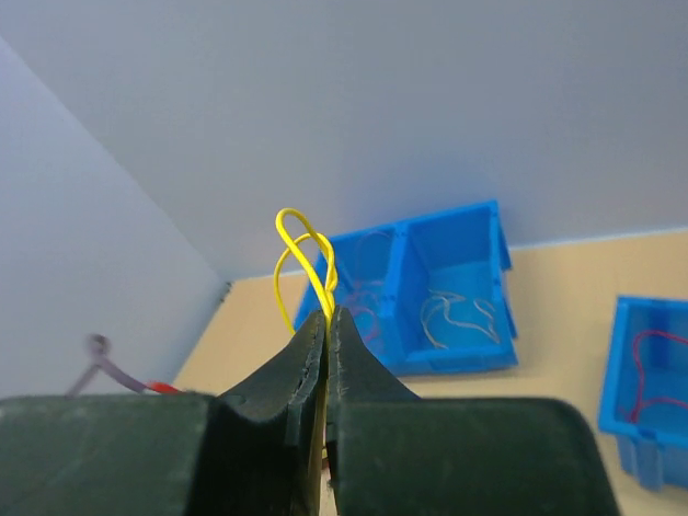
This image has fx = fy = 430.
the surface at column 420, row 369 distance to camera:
58.9 cm
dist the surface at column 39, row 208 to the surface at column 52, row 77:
23.8 cm
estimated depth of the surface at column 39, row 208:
72.4 cm
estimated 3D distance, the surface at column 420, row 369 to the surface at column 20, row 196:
69.0 cm
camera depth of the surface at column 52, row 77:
75.9 cm
